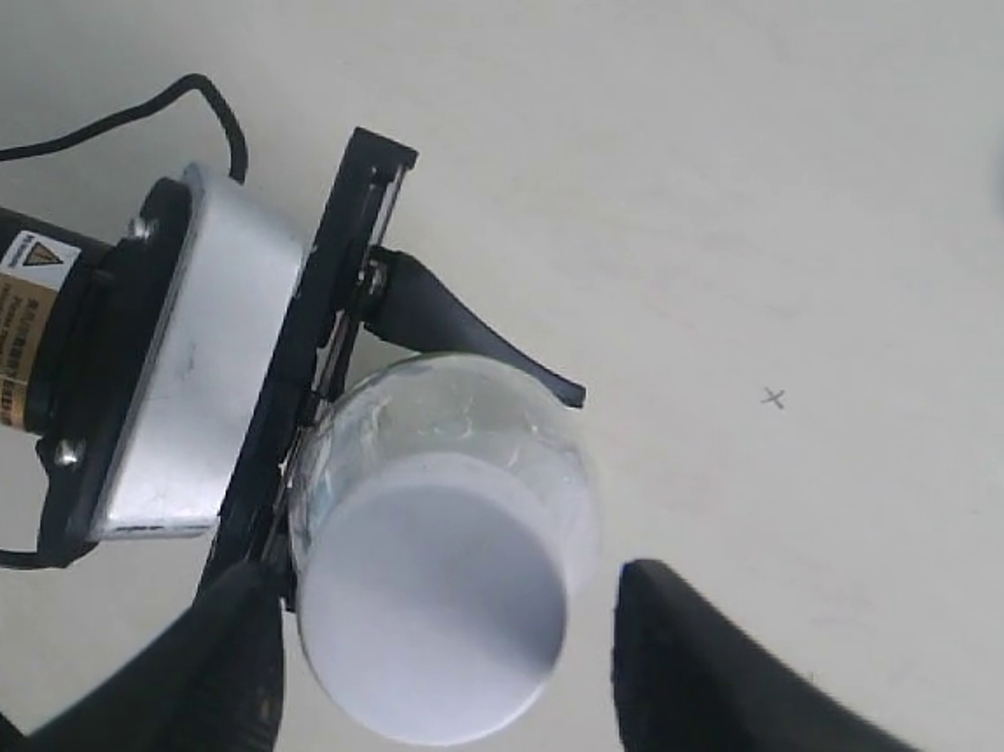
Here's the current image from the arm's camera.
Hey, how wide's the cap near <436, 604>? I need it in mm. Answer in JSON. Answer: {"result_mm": 39}
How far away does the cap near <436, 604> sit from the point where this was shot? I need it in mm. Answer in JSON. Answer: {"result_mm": 123}
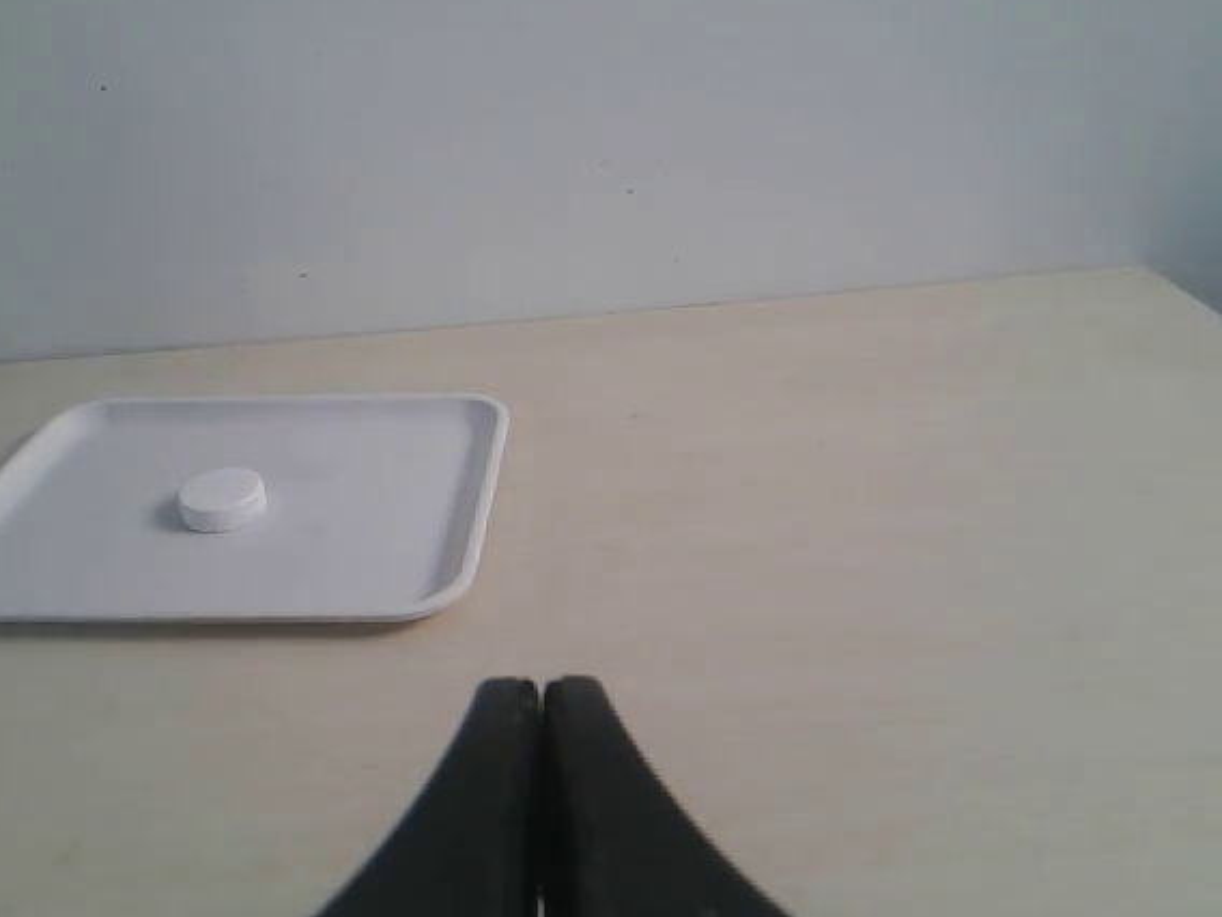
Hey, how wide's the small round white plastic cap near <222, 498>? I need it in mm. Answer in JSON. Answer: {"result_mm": 42}
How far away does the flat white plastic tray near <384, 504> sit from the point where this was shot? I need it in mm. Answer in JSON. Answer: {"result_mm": 514}
